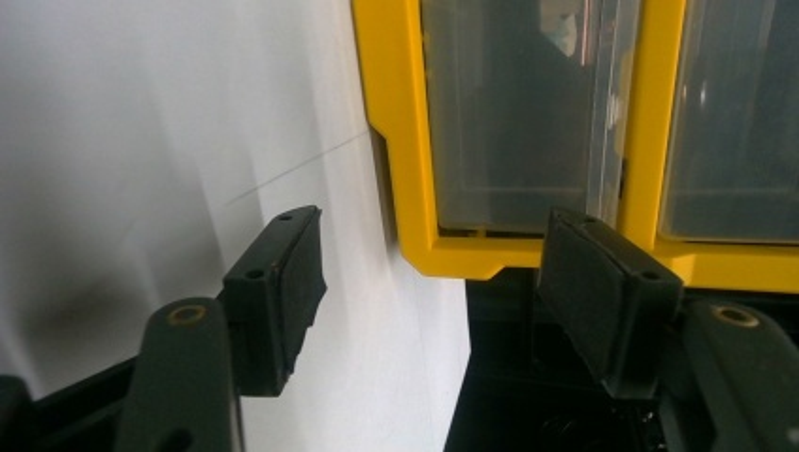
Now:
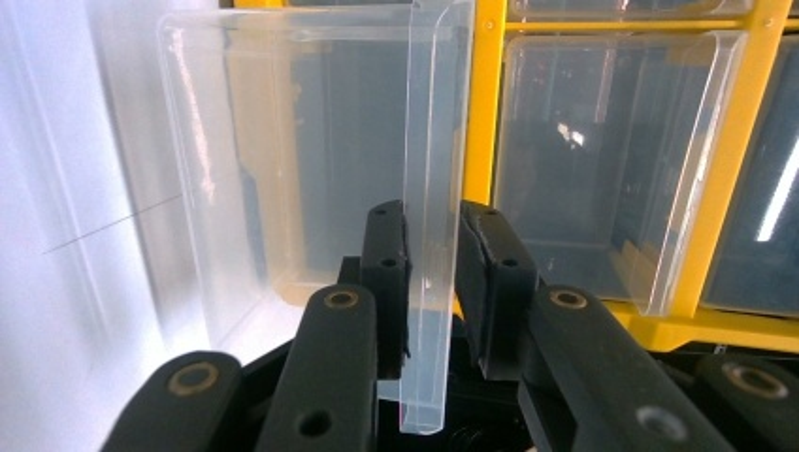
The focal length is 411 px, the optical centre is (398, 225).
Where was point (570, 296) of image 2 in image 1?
on the gripper
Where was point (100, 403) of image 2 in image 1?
hidden
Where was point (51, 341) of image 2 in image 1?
hidden
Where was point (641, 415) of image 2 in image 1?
on the gripper
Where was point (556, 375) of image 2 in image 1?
on the gripper
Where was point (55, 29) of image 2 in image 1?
out of view
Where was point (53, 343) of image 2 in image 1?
hidden
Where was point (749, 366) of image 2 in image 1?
on the gripper
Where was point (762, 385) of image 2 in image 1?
on the gripper
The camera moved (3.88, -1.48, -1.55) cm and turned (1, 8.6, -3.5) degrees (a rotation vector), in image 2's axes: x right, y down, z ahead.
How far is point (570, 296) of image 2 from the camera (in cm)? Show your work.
Same point in image 1: it moves with the camera, so can't triangulate
Depth ~ 7.3 cm
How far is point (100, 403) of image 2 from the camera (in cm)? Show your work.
Same point in image 1: hidden, so can't triangulate
Depth ~ 13.5 cm
